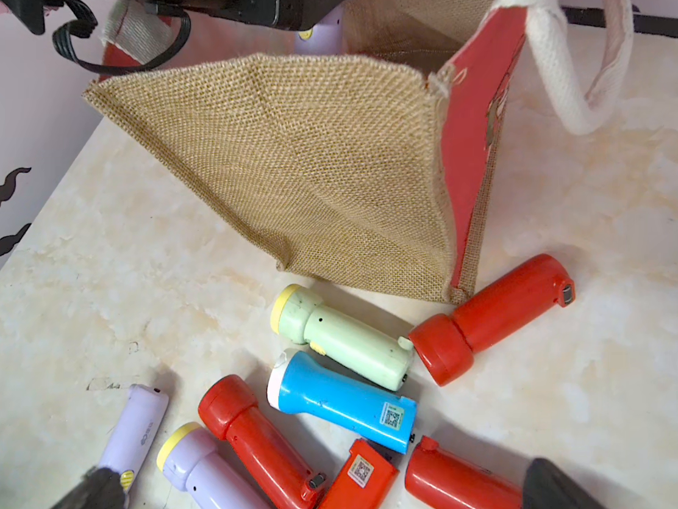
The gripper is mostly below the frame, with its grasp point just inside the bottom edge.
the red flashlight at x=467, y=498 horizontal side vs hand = Right
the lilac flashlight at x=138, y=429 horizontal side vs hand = Left
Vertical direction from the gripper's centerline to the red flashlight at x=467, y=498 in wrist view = Down
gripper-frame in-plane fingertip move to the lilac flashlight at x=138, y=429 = Left 17 centimetres; down 22 centimetres
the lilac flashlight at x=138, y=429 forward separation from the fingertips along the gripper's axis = 21 centimetres
